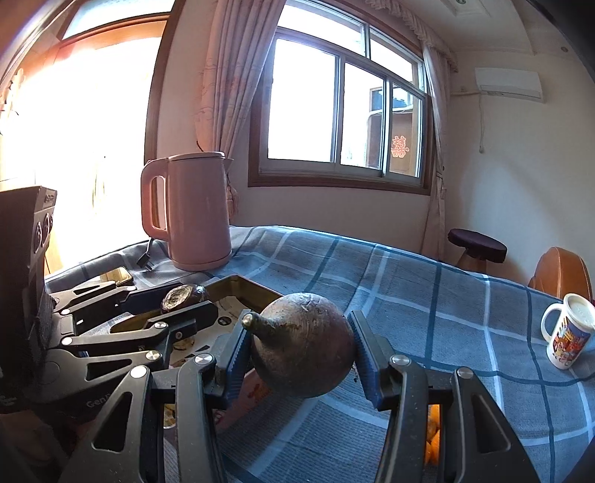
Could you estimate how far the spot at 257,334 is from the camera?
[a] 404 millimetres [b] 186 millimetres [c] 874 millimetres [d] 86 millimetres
[d]
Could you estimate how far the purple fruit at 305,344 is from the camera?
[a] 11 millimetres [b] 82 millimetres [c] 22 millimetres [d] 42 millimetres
[b]
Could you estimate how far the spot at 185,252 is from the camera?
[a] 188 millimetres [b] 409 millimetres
[b]
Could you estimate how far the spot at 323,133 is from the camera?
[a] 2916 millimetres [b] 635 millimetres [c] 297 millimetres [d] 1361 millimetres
[d]
